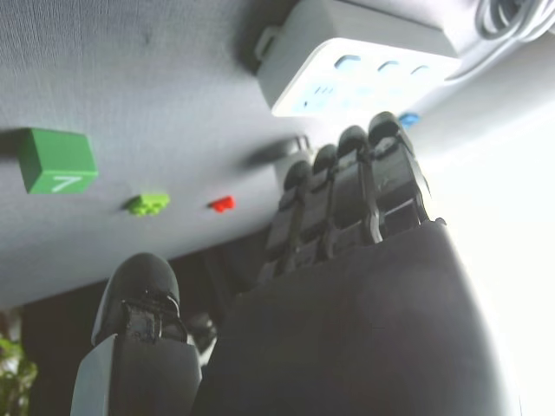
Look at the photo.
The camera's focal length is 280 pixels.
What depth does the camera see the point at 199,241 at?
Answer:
Approximately 0.636 meters
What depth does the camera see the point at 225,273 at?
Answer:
Approximately 0.870 meters
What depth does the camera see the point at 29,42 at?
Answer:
Approximately 0.102 meters
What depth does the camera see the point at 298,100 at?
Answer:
Approximately 0.162 meters
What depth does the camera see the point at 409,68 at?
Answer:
Approximately 0.183 meters
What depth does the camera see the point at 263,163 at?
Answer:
Approximately 0.334 meters
